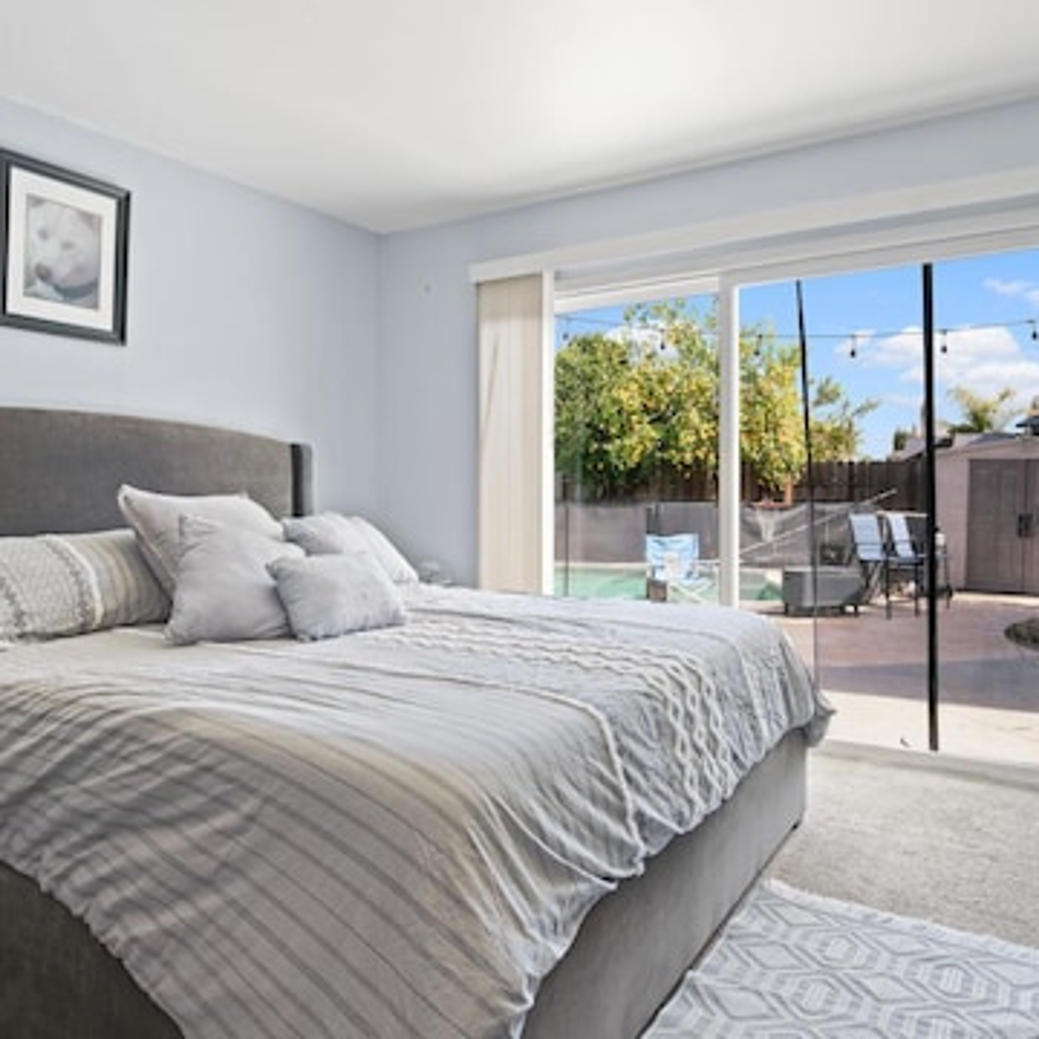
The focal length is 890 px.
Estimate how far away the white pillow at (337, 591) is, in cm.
250.2
